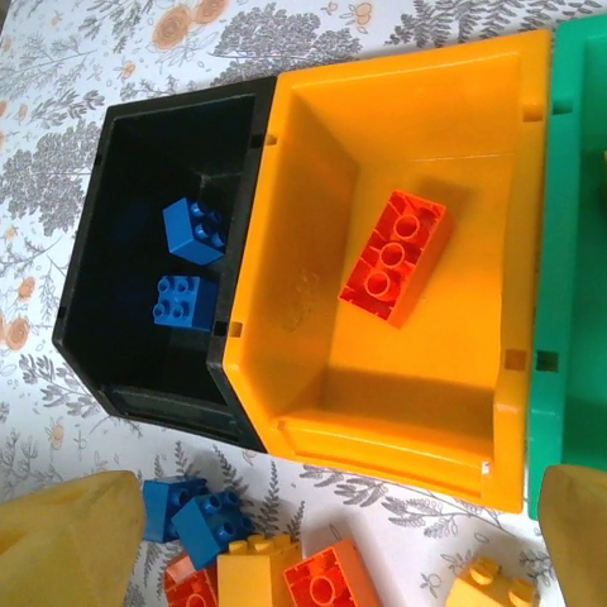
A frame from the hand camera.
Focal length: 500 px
Considering true physical size, which is larger: the orange-yellow bin located at (416, 404) or the blue brick located at (195, 234)?
A) the blue brick
B) the orange-yellow bin
-> B)
To head to the orange-yellow bin located at (416, 404), should the blue brick located at (195, 234) move down or up in the image?
A) down
B) up
-> A)
quick one: does the blue brick located at (195, 234) move right or left to get to the orange-yellow bin located at (416, 404)?
A) right
B) left
-> A)
